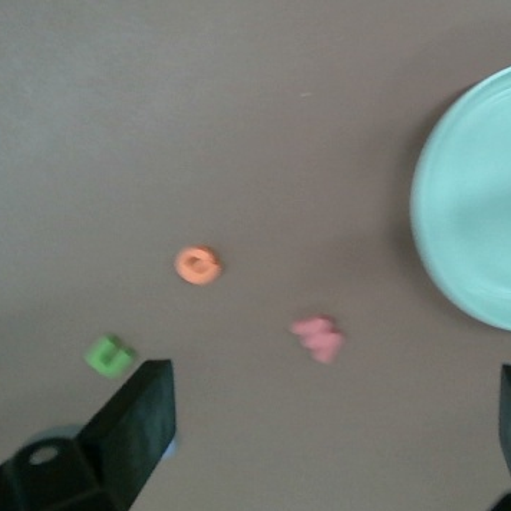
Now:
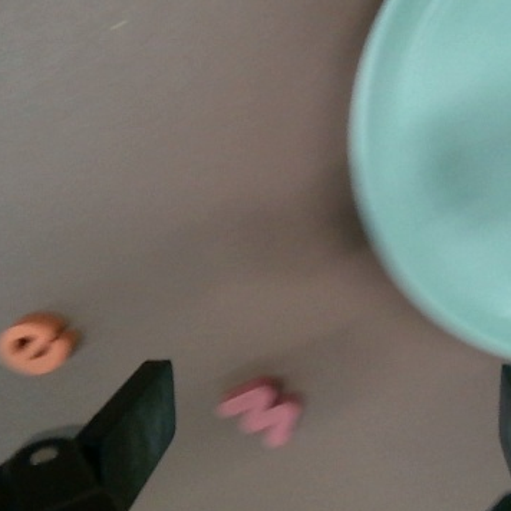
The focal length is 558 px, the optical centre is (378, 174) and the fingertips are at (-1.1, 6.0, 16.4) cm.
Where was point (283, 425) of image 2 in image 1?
[331, 346]
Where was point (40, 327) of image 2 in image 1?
[206, 254]
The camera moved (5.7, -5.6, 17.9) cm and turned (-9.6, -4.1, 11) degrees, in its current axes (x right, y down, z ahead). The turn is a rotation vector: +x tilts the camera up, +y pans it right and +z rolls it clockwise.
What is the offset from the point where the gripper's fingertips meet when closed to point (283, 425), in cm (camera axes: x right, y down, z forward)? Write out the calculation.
Match in image 1: (331, 346)
Lens distortion: small
Corrected for the turn = (331, 346) rotated by (9.6, 4.1, -11) degrees = (395, 250)
Shift in y = 250 - 425 = -175 px
Pixels from centre = 250 - 174 = 76 px
Depth = (focal length · move down - pixels from centre · move ahead) / shift = (558 · (-5.6) - 76 · 17.9) / (-175) = (-3124.8 - 1360.4) / (-175) = -4485.2 / (-175) = 25.6 cm
Right of the camera = (x - centre x) · depth / focal length = (283 - 378) · 25.6 / 558 = -4.4 cm
Down from the camera = (y - centre y) · depth / focal length = (425 - 174) · 25.6 / 558 = 11.5 cm
Offset = (right, down, depth) - fingertips = (-4.4, 11.5, 25.6) - (-1.1, 6.0, 16.4) = (-3.3, 5.5, 9.2) cm
Between the fingers? no
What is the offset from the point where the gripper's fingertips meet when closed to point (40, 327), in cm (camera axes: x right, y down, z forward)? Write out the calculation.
Match in image 1: (206, 254)
Lens distortion: small
Corrected for the turn = (206, 254) rotated by (9.6, 4.1, -11) degrees = (260, 186)
Shift in x = 260 - 40 = 220 px
Pixels from centre = 260 - 378 = -118 px
Depth = (focal length · move right - pixels from centre · move ahead) / shift = (558 · 5.7 - (-118) · 17.9) / 220 = (3180.6 - (-2112.2)) / 220 = 5292.8 / 220 = 24.1 cm
Right of the camera ≈ -14.8 cm
Down from the camera ≈ 6.7 cm
Offset = (right, down, depth) - fingertips = (-14.8, 6.7, 24.1) - (-1.1, 6.0, 16.4) = (-13.7, 0.7, 7.7) cm
Between the fingers? no
